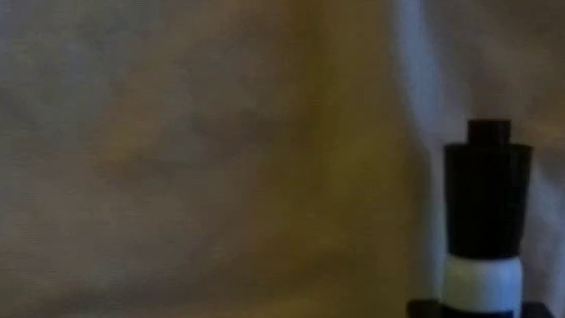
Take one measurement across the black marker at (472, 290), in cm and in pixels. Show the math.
True span ≈ 1.6 cm
Edge pixels: (443, 290), (522, 292)
Span in the image = sqrt((522 - 443)^2 + (292 - 290)^2) = 79 px
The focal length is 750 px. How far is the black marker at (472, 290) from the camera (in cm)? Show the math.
Distance from the camera = focal length * true span / span in the image = 750 * 1.6 / 79 = 15.2 cm
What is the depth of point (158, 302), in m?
0.19
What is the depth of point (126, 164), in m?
0.18
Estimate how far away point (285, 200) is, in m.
0.18
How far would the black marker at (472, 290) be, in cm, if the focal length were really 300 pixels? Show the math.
Distance from the camera = focal length * true span / span in the image = 300 * 1.6 / 79 = 6.1 cm
